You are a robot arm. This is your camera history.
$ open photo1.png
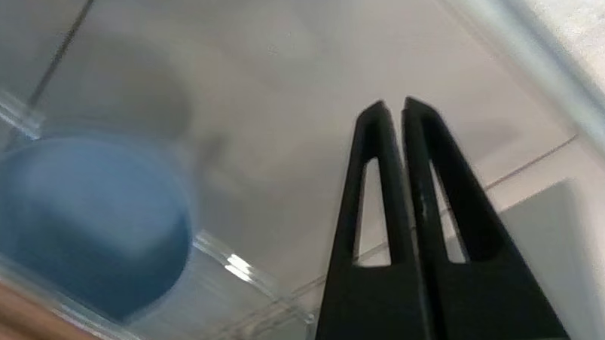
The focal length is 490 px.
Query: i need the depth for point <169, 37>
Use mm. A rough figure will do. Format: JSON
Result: {"estimate_mm": 405}
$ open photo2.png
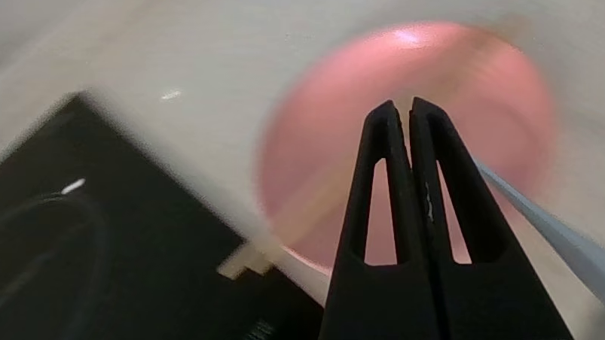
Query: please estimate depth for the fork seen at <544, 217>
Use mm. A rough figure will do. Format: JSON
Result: {"estimate_mm": 263}
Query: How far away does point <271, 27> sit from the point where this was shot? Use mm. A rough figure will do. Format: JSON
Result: {"estimate_mm": 482}
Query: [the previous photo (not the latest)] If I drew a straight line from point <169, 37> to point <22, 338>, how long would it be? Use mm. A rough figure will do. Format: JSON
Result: {"estimate_mm": 234}
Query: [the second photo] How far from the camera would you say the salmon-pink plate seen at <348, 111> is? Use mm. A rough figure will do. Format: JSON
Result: {"estimate_mm": 369}
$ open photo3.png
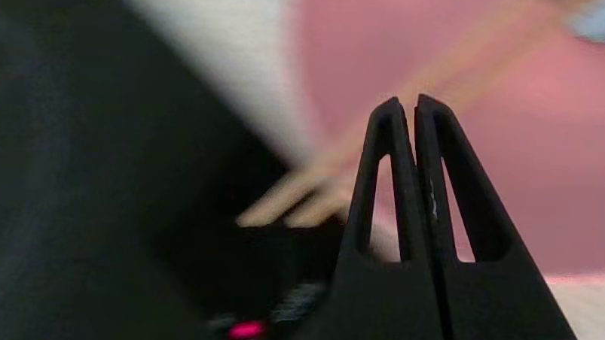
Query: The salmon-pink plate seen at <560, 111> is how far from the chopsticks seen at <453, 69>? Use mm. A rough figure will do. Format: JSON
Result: {"estimate_mm": 45}
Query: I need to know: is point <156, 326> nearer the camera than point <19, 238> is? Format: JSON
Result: {"estimate": true}
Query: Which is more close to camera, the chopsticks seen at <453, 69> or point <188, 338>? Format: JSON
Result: {"estimate": "chopsticks seen at <453, 69>"}
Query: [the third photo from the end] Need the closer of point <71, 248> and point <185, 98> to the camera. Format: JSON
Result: {"estimate": "point <71, 248>"}
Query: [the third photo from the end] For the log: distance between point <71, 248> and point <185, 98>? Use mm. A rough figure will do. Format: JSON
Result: {"estimate_mm": 151}
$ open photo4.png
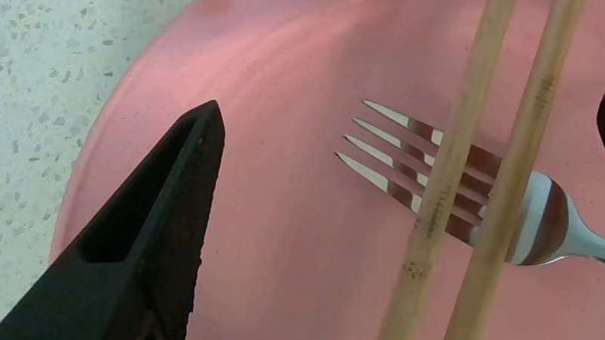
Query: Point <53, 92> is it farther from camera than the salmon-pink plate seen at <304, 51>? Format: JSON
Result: {"estimate": true}
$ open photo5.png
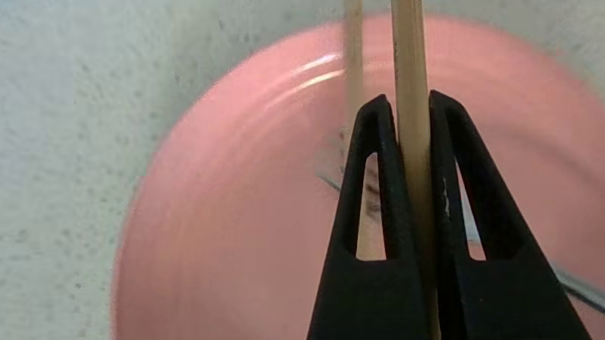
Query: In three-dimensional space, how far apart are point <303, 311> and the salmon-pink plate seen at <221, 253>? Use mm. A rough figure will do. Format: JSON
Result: {"estimate_mm": 42}
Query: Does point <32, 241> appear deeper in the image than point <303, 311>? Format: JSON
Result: {"estimate": true}
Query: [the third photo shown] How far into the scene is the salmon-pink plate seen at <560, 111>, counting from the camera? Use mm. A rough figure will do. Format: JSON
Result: {"estimate_mm": 178}
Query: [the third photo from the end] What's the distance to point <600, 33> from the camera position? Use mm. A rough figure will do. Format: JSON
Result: {"estimate_mm": 170}
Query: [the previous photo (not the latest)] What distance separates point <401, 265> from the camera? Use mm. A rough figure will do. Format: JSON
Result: {"estimate_mm": 136}
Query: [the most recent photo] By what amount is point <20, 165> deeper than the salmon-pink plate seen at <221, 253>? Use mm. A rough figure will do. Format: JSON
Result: {"estimate_mm": 53}
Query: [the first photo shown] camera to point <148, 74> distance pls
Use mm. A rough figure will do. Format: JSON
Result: {"estimate_mm": 437}
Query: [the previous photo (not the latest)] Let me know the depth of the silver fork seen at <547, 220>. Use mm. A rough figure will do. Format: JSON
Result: {"estimate_mm": 116}
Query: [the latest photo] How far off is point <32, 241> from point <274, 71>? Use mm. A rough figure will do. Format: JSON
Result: {"estimate_mm": 141}
